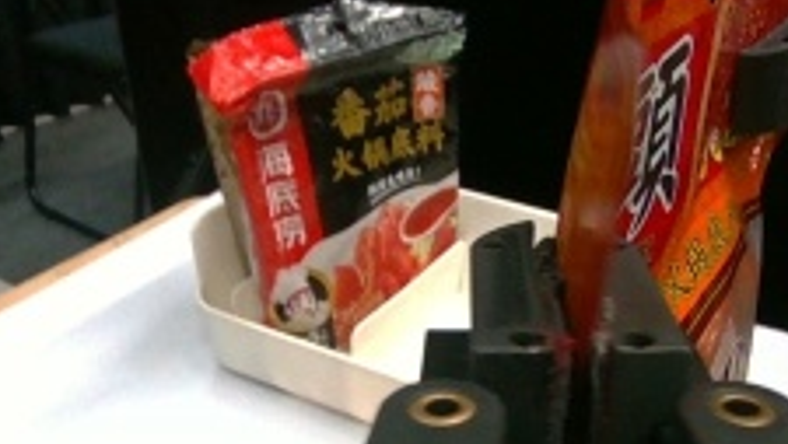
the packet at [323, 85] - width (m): 0.134
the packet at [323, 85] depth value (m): 0.386
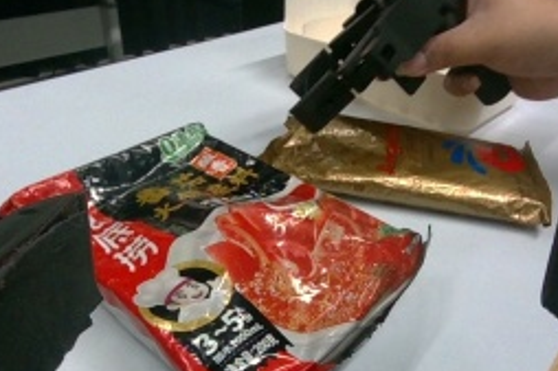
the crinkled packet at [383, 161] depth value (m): 0.327
